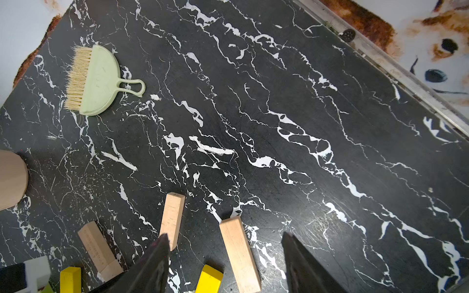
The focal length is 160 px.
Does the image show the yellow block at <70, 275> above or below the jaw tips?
below

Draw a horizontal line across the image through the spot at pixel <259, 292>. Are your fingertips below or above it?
above

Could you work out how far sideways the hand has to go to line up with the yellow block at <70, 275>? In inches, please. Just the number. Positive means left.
10.6

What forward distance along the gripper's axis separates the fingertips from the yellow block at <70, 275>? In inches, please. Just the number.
3.8

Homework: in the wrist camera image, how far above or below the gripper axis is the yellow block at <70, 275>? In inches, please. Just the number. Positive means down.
8.6

